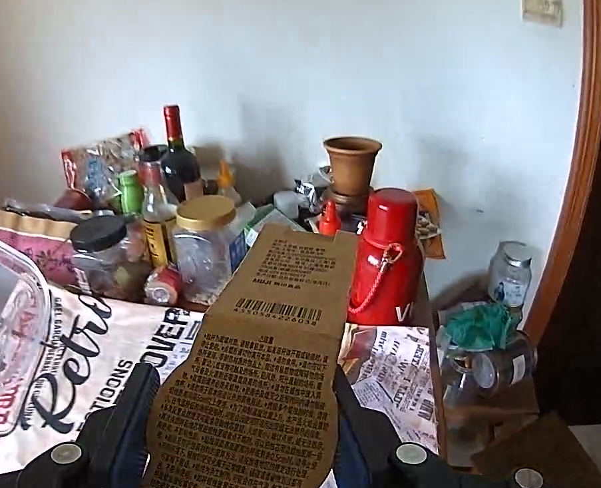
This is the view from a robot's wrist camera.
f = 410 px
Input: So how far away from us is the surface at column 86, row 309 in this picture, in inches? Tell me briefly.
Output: The surface at column 86, row 309 appears at a camera distance of 22.8 inches.
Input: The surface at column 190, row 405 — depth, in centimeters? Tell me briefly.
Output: Along the camera's viewing axis, the surface at column 190, row 405 is 9.4 centimeters out.
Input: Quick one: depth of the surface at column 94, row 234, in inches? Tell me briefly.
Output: The surface at column 94, row 234 appears at a camera distance of 21.7 inches.
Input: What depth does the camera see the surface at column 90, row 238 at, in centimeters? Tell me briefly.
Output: Along the camera's viewing axis, the surface at column 90, row 238 is 54.3 centimeters out.
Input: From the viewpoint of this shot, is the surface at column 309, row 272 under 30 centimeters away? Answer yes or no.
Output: yes
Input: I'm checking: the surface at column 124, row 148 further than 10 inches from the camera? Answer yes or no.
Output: yes
